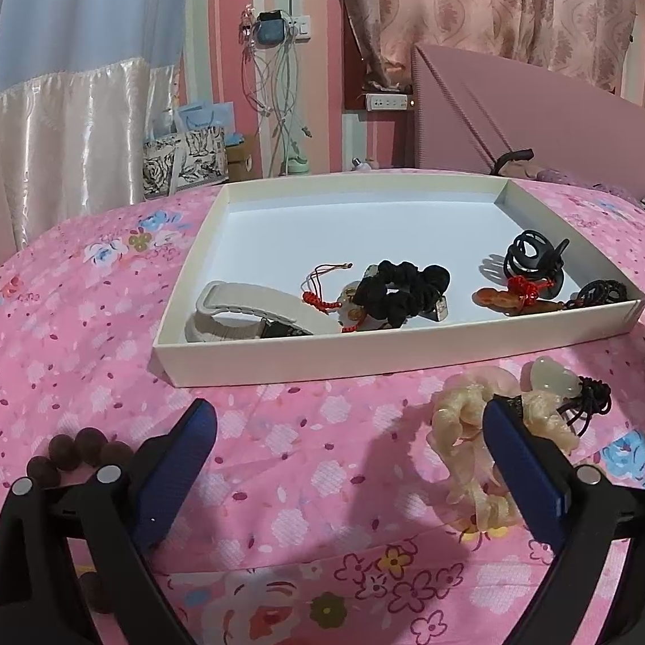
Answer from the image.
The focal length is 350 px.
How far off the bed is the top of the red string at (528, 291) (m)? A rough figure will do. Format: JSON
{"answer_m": 0.02}
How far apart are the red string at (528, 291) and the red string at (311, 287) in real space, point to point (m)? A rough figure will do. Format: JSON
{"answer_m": 0.15}
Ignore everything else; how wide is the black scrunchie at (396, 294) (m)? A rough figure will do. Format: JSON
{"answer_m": 0.04}
